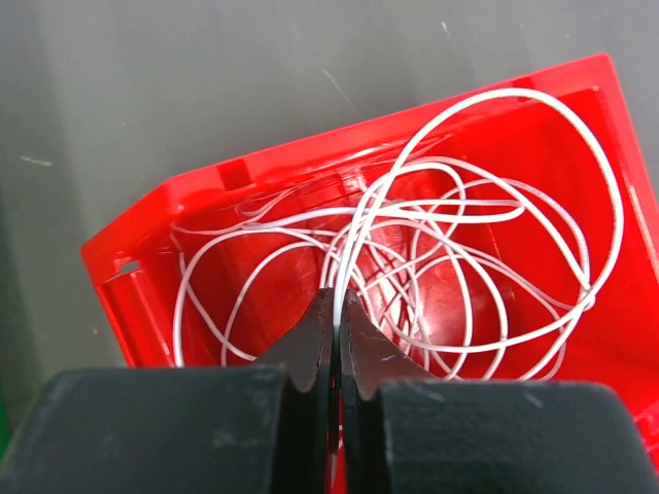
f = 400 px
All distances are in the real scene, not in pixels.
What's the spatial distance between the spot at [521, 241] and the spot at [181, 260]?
approximately 14.2 cm
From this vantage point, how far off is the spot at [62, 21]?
approximately 16.5 cm
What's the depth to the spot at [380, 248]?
approximately 18.2 cm
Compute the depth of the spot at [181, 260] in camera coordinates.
approximately 15.6 cm
